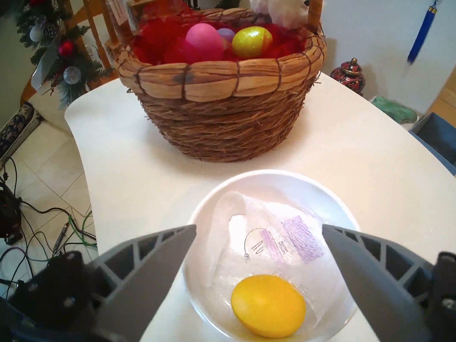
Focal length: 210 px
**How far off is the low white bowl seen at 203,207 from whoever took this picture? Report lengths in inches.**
It's about 6.5 in away.

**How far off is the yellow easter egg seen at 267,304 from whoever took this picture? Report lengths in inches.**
It's about 5.0 in away.

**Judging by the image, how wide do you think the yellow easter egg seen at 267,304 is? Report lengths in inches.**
Approximately 2.0 in.

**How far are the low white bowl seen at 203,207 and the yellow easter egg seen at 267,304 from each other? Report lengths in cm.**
It's about 8.6 cm.

